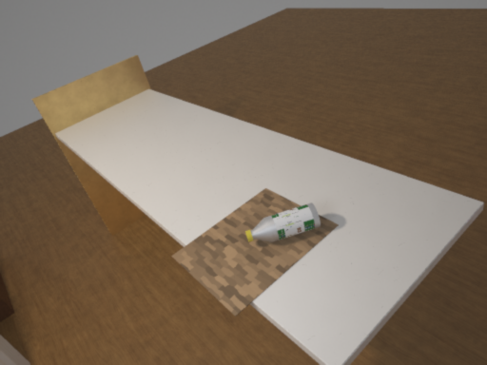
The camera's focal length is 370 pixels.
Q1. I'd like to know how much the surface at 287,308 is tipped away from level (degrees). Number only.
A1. 0

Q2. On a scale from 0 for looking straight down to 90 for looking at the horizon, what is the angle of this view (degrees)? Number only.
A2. 55

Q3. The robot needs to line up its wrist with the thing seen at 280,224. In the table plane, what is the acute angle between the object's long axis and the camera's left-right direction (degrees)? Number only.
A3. 13

